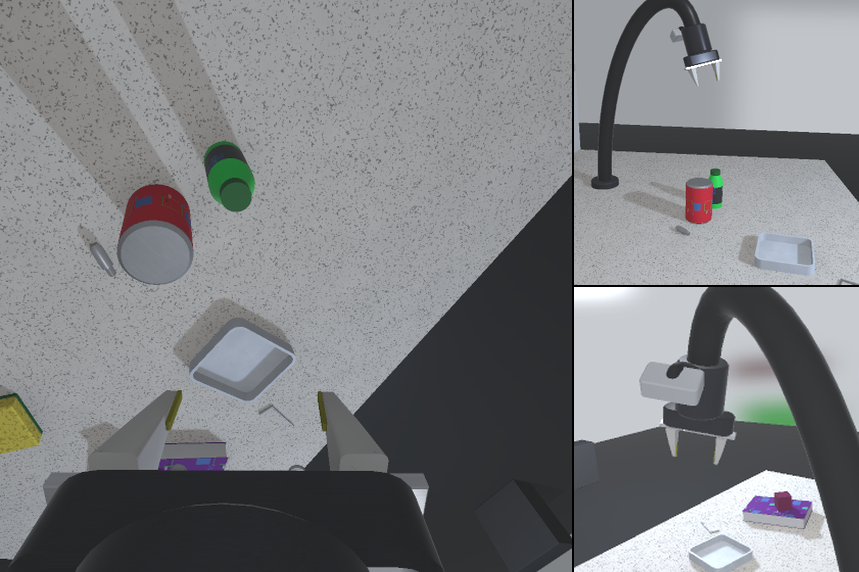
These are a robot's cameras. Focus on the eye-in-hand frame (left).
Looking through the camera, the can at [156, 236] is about 39.8 cm away.
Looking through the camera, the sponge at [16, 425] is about 59.8 cm away.
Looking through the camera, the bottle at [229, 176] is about 39.6 cm away.
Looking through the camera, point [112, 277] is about 53.2 cm away.
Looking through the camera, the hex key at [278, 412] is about 75.1 cm away.
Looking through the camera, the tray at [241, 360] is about 66.1 cm away.
